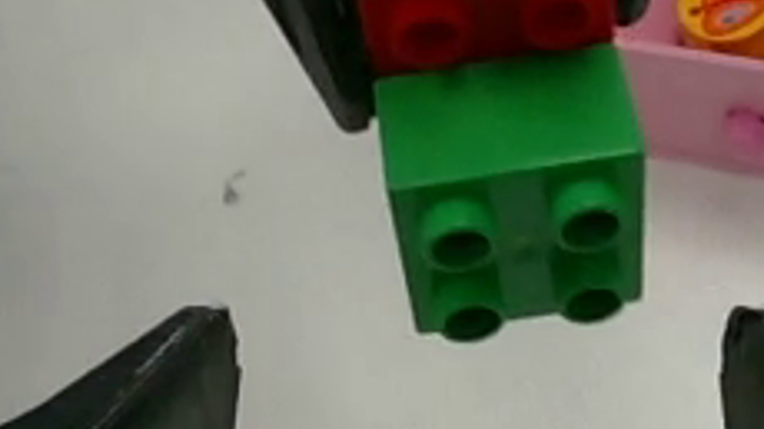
### Does the green brick at (509, 201) have a width above 60mm? Reply YES or NO.
NO

### right or left: to end up in the horizontal centre of the frame, which way does the green brick at (509, 201) move?
left

